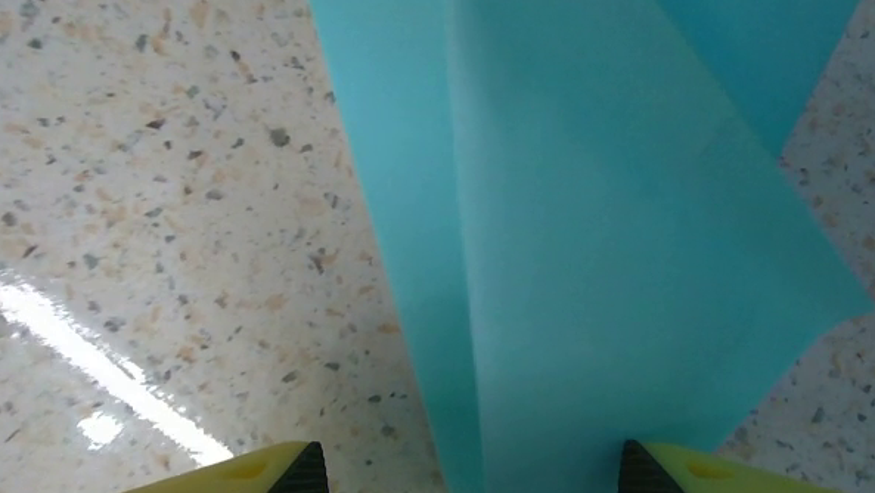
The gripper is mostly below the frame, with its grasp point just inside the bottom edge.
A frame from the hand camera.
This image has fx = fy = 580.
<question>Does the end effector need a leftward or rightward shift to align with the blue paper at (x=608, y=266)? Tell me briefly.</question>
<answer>Right.</answer>
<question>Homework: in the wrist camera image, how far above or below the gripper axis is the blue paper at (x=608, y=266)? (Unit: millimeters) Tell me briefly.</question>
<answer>About 22 mm up.</answer>
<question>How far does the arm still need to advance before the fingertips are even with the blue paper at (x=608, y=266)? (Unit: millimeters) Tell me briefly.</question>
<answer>I'd say 29 mm.</answer>
